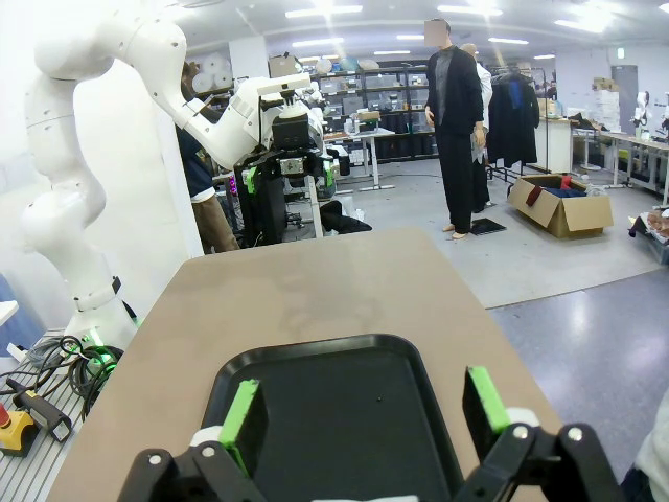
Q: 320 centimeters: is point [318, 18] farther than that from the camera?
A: Yes
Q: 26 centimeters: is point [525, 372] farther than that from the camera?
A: Yes
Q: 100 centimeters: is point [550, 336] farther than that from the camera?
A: Yes
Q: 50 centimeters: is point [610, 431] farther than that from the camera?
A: Yes
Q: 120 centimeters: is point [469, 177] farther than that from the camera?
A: Yes
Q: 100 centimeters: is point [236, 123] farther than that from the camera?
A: No
